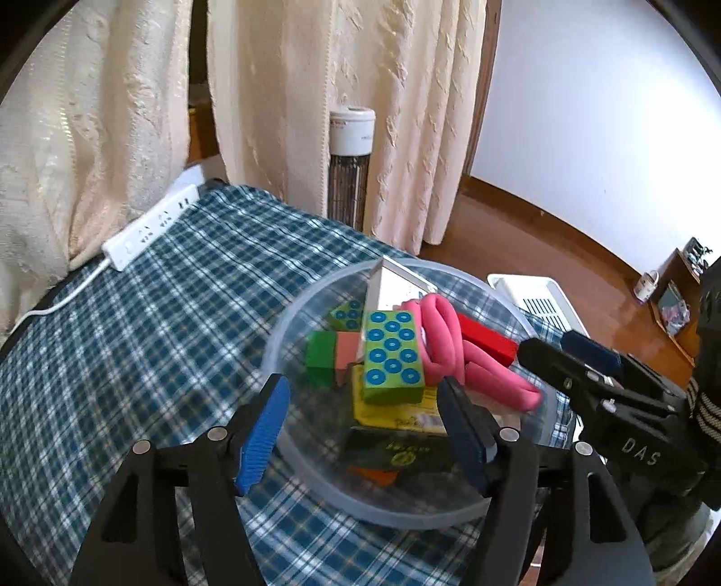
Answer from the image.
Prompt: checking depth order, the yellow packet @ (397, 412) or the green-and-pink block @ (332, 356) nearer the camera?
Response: yellow packet

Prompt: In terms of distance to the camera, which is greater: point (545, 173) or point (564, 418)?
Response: point (545, 173)

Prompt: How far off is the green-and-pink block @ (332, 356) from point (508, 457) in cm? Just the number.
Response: 14.2

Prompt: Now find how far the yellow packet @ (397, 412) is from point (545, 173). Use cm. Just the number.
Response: 254.8

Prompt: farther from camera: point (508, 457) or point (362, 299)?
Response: point (362, 299)

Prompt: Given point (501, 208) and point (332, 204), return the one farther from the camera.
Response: point (501, 208)

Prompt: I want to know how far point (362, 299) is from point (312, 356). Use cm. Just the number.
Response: 7.8

